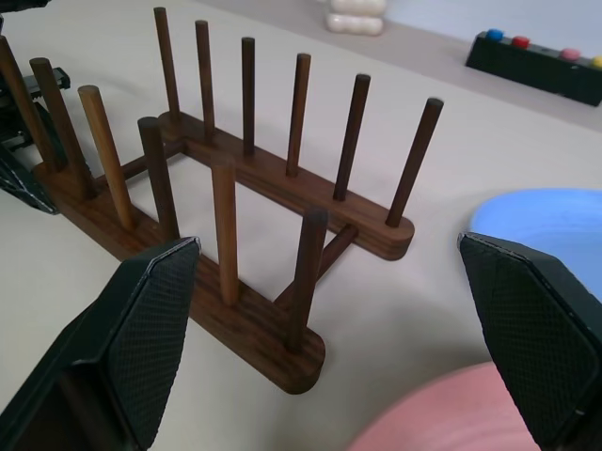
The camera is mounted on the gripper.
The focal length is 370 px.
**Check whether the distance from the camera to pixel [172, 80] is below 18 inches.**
yes

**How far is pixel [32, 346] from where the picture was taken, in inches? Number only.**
6.6

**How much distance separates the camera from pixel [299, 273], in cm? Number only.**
13.5

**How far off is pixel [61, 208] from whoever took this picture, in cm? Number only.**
22.6

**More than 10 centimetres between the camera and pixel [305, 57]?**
yes

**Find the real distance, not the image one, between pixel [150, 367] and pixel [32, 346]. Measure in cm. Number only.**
13.6

